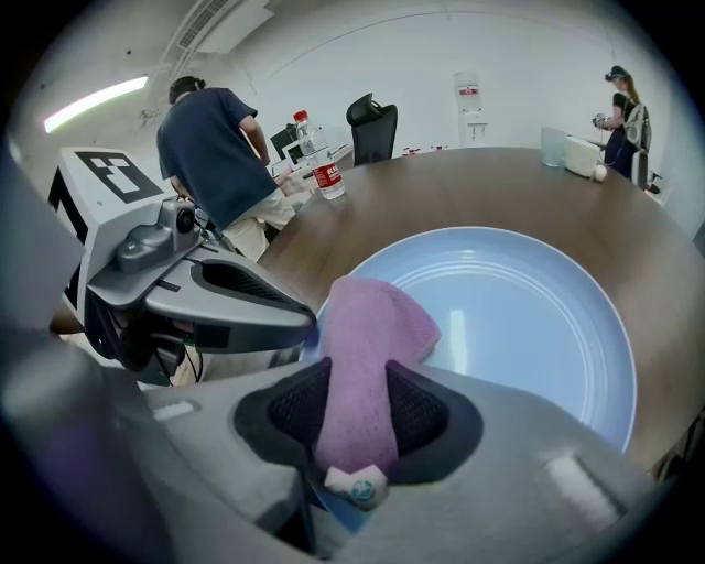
**Could you estimate how far the purple cloth near (375, 320) is from the camera? Use a full sentence.**
Judging by eye, the purple cloth near (375, 320) is 0.107 m from the camera.

**I need to know which of pixel (365, 181) and pixel (346, 329) is farther from the camera. Use a full sentence.**
Out of pixel (365, 181) and pixel (346, 329), the one further from the camera is pixel (365, 181).

**depth of pixel (275, 264)
Use a full sentence.**
From the viewpoint of this photo, pixel (275, 264) is 0.295 m away.

**Which would the camera see as farther away: pixel (270, 362) or pixel (354, 322)? Use a full sentence.**
For pixel (270, 362) versus pixel (354, 322), the deeper object is pixel (270, 362).

